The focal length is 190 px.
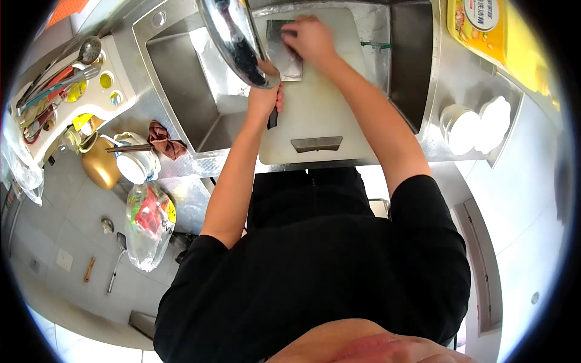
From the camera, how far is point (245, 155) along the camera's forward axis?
0.36 metres

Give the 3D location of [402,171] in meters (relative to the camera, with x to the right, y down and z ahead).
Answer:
(0.199, -0.012, 0.267)

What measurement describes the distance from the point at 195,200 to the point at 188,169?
0.18 metres

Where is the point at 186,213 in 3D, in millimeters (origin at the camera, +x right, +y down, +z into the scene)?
(-458, 170, 789)

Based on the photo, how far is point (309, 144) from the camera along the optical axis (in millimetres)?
448

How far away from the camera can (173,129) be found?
445 mm

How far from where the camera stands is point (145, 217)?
1.838 feet

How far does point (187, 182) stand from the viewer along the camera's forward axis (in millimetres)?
615

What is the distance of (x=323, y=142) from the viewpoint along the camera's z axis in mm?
441

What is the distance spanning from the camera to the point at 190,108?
472 mm

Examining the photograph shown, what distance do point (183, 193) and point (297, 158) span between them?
501 millimetres

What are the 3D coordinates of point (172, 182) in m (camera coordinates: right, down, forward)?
(-0.432, 0.017, 0.635)

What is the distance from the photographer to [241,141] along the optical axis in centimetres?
35.7

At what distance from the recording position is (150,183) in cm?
60.6
